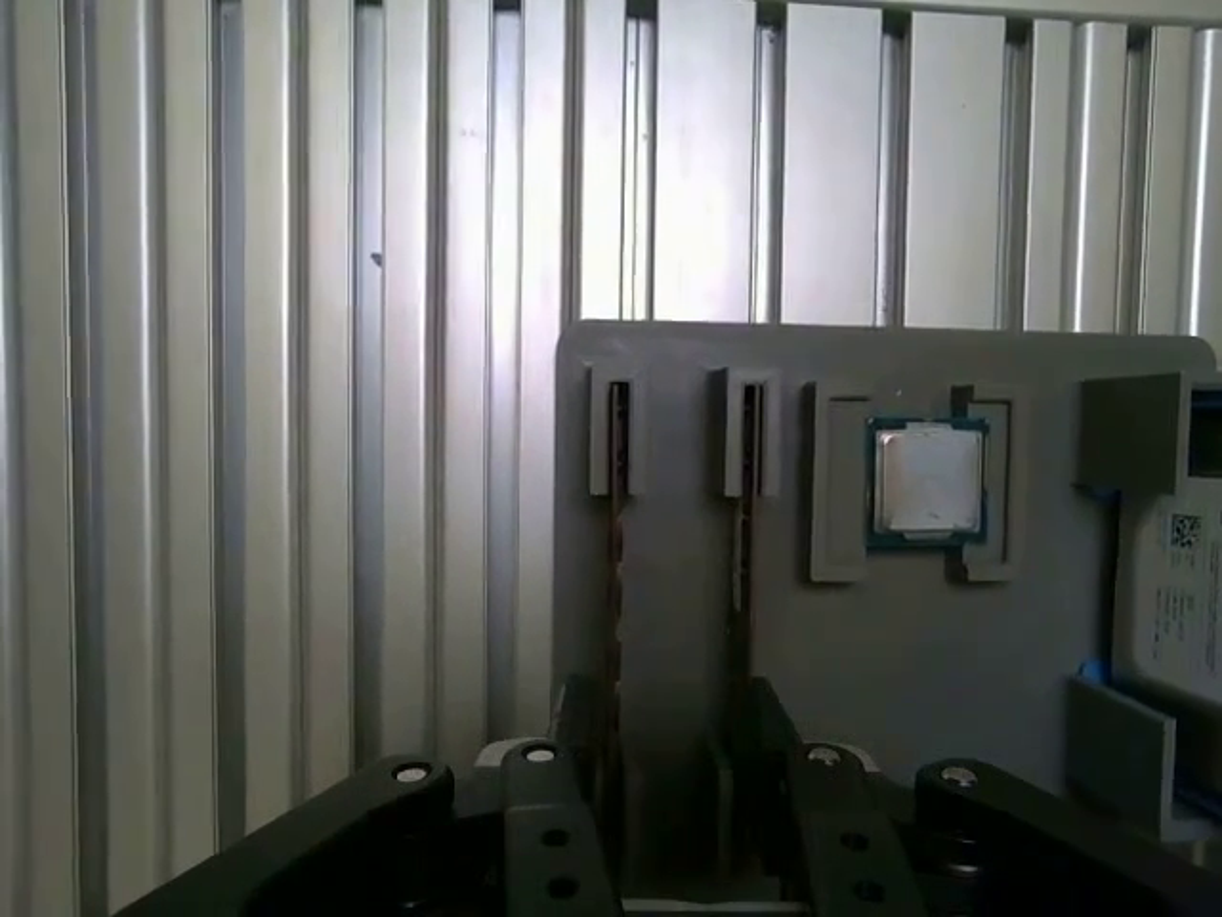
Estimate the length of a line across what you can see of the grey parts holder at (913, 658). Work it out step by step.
True span ≈ 17.2 cm
Edges: (554, 584), (1108, 589)
Apparent span = sqrt((1108 - 554)^2 + (589 - 584)^2) = 554 px
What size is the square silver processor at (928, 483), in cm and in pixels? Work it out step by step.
True span ≈ 3.3 cm
Edges: (927, 538), (930, 423)
Apparent span = sqrt((930 - 927)^2 + (538 - 423)^2) = 115 px
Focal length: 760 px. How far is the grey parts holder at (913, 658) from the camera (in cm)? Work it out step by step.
Depth = focal length * true span / apparent span = 760 * 17.2 / 554 = 23.6 cm
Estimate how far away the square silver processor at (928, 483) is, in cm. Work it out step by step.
Depth = focal length * true span / apparent span = 760 * 3.3 / 115 = 21.8 cm
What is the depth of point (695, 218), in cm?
22.7
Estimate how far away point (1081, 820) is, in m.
0.094
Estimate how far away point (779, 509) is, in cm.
22.3
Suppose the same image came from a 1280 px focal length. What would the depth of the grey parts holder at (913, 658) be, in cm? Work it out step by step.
Depth = focal length * true span / apparent span = 1280 * 17.2 / 554 = 39.7 cm
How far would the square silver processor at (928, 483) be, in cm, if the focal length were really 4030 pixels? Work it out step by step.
Depth = focal length * true span / apparent span = 4030 * 3.3 / 115 = 115.6 cm
